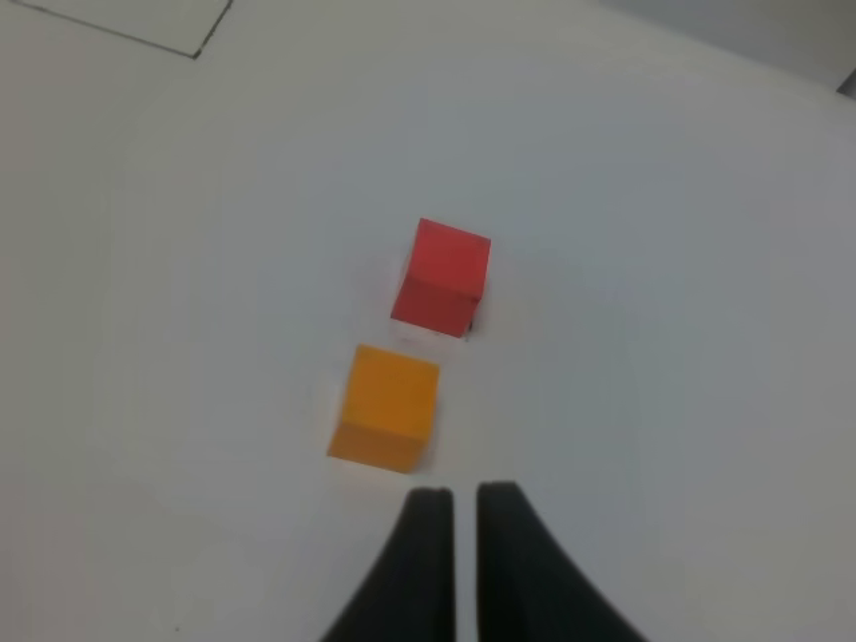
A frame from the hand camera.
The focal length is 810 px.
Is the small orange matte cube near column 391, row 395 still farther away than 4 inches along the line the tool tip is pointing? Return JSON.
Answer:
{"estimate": true}
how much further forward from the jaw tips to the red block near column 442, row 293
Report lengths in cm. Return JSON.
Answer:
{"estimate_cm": 27.9}
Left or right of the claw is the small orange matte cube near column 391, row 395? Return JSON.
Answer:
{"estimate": "left"}
